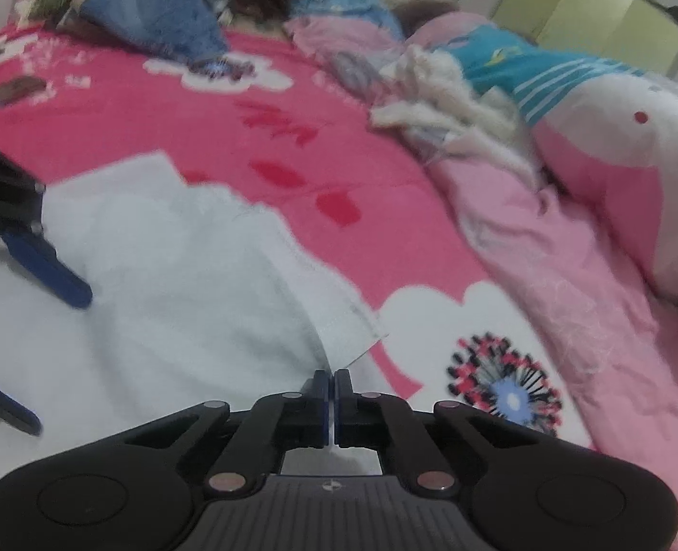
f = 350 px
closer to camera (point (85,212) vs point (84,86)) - Point (85,212)
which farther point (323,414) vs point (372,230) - Point (372,230)
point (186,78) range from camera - 42.0 centimeters
